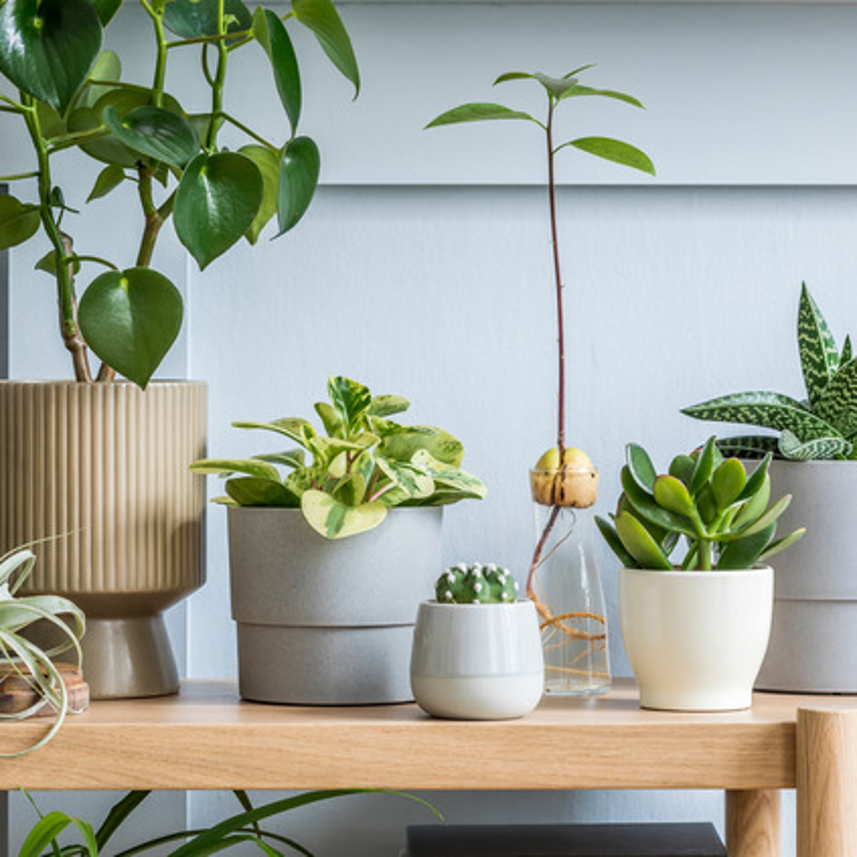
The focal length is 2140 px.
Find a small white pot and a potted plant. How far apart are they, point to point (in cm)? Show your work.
Small white pot: at (695, 635), depth: about 132.3 cm
Potted plant: at (566, 466), depth: about 143.1 cm
Difference across the image: about 12.0 cm
Depth difference = 143.1 - 132.3 = 10.8 cm
Straight-line distance = sqrt(difference across the image^2 + depth difference^2) = sqrt(12.0^2 + 10.8^2) = 16.1 cm
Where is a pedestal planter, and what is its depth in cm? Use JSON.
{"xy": [100, 511], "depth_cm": 139.9}
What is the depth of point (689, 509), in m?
1.331
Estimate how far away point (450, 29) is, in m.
1.598
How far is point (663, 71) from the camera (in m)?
1.598
